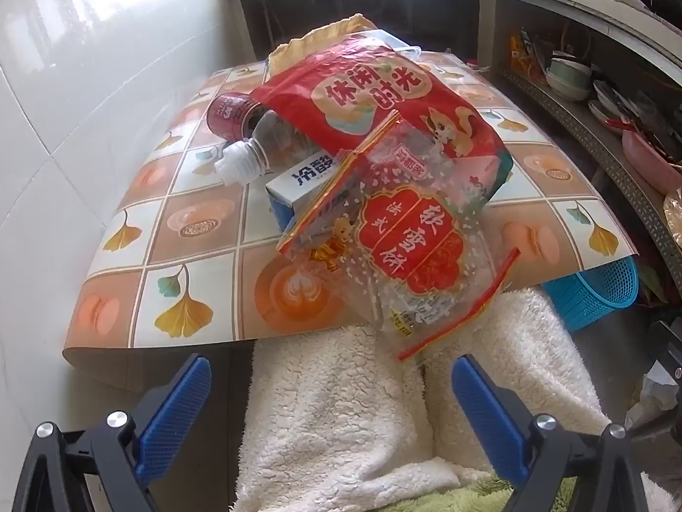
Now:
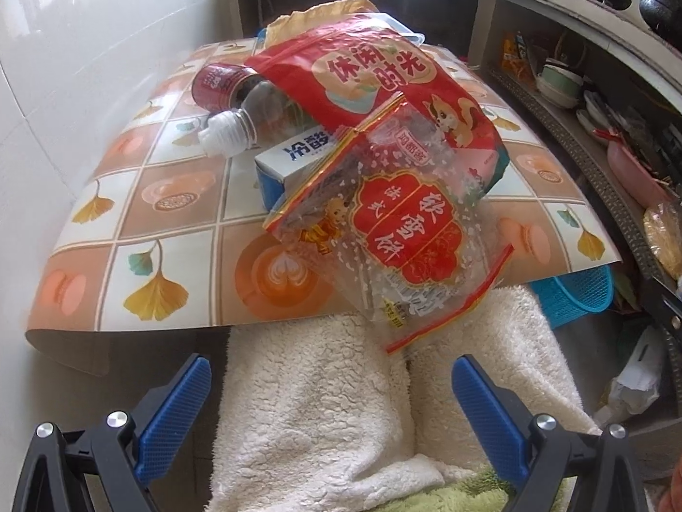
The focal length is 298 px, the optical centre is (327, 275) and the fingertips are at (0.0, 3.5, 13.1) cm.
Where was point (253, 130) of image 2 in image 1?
[264, 158]
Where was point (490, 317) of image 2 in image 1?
[499, 321]
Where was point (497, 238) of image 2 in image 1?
[502, 243]
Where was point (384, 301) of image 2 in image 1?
[391, 311]
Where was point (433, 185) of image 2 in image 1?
[432, 198]
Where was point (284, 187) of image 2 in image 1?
[293, 211]
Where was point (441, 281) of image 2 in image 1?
[445, 289]
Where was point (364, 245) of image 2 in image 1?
[371, 260]
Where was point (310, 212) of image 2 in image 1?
[318, 232]
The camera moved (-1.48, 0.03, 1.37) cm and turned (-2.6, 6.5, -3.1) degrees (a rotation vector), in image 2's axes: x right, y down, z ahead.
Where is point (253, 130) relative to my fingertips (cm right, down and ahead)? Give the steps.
Match in image 1: (264, 158)
Lens distortion: too large to triangulate
Depth ≈ 20.4 cm
Right of the camera ≈ -5.7 cm
Down from the camera ≈ -11.1 cm
Offset = (right, down, depth) − fingertips = (-5.7, -11.1, 20.4) − (0.0, 3.5, 13.1) = (-5.7, -14.6, 7.3) cm
Between the fingers? no
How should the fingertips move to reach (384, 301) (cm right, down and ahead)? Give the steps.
Match in image 1: (391, 311)
Lens distortion: small
With the camera's turn undone = (391, 311) rotated by (2.6, -6.5, 3.1) degrees = (355, 299)
Disparity in x = 355 − 384 = -29 px
Pixels from centre = 355 − 327 = 28 px
Depth = (focal length × move right − pixels from centre × move ahead) ÷ disparity = (298 × (-1.48) − 28 × 1.37) ÷ (-29) = (-441.04 − 38.36) ÷ (-29) = -479.4 ÷ (-29) = 16.5 cm
Right of the camera = (x − centre x) × depth ÷ focal length = (384 − 327) × 16.5 ÷ 298 = 3.2 cm
Down from the camera = (y − centre y) × depth ÷ focal length = (301 − 275) × 16.5 ÷ 298 = 1.4 cm
Offset = (right, down, depth) − fingertips = (3.2, 1.4, 16.5) − (0.0, 3.5, 13.1) = (3.2, -2.1, 3.4) cm
Between the fingers? no
